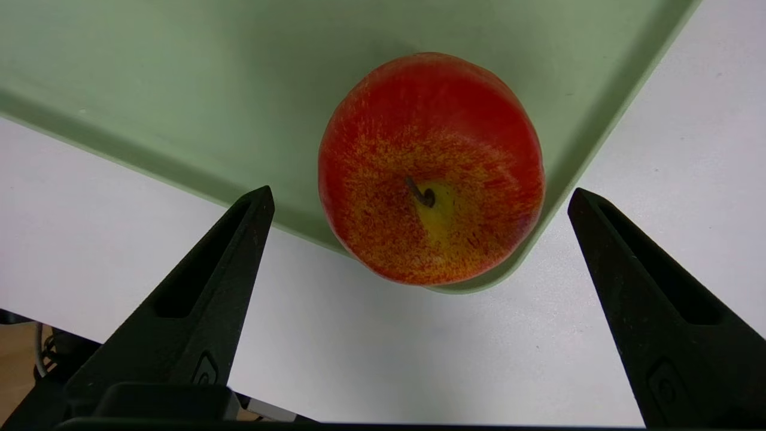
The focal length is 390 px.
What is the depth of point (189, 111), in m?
0.180
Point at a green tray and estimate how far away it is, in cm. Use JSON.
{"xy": [192, 87], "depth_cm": 17.5}
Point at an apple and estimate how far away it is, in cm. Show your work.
Position in the image: (432, 175)
Edges: (328, 220), (529, 120)
Size in pixels = √((529 − 328)² + (220 − 120)²) = 225 px
Real size ≈ 6.8 cm
Depth = focal length × real size ÷ size in pixels = 390 × 6.8 ÷ 225 = 11.8 cm
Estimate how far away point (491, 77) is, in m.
0.123
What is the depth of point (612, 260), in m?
0.094
